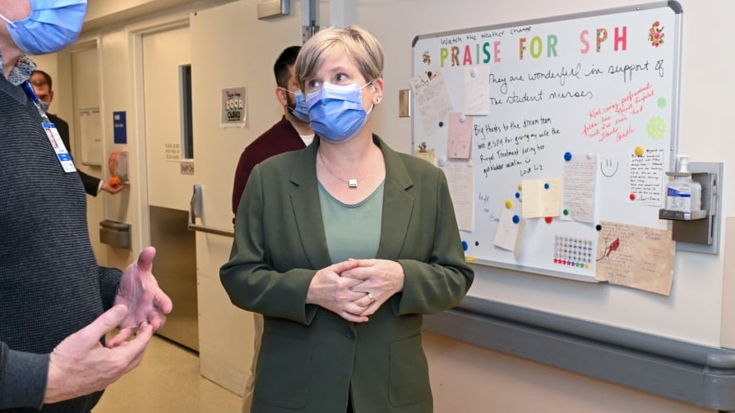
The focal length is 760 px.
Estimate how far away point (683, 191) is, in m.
2.105
